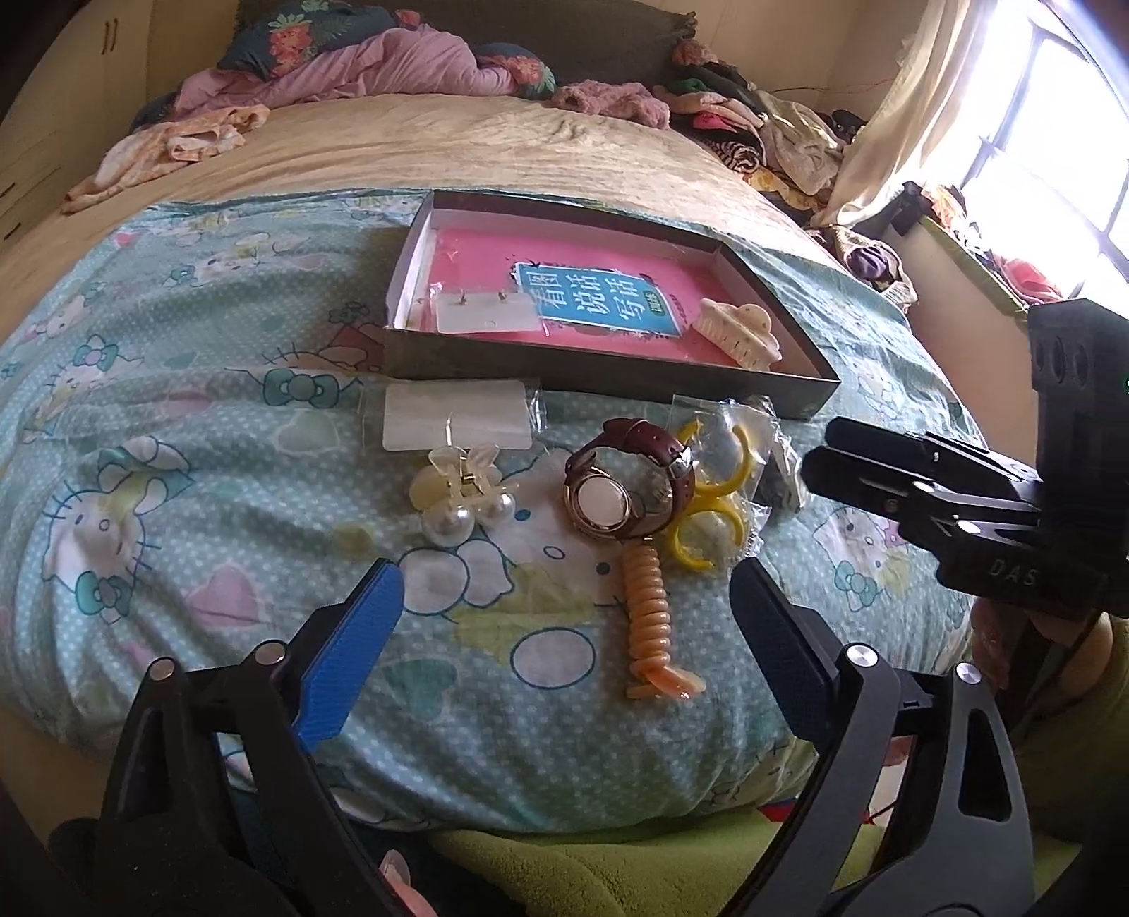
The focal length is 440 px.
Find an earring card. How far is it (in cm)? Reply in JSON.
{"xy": [483, 312], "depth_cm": 25.9}
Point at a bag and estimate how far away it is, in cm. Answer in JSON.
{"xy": [705, 494], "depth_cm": 18.9}
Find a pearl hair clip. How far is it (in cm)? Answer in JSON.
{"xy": [463, 494], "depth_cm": 17.6}
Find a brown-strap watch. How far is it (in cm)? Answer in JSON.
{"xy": [624, 485], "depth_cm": 22.2}
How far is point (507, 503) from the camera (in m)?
0.189
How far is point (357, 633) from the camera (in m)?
0.081
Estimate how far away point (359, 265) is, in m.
0.279
